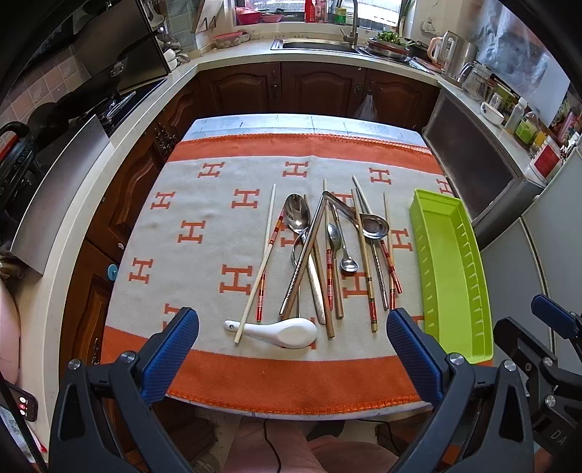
> Quick one: depth of pixel x=199, y=377 in inches?
~9.6 inches.
> Tell me the distance from the viewpoint to pixel x=331, y=86. [inches]
~30.5 inches.
> Which is closer to where the photo was taken from, pixel x=345, y=76 or pixel x=199, y=189?
Pixel x=199, y=189.
> I want the one farther from the camera, pixel x=286, y=176 or pixel x=349, y=135.
Pixel x=349, y=135.
> What's the range from the camera to pixel x=422, y=372 in inches?
~2.7 inches.
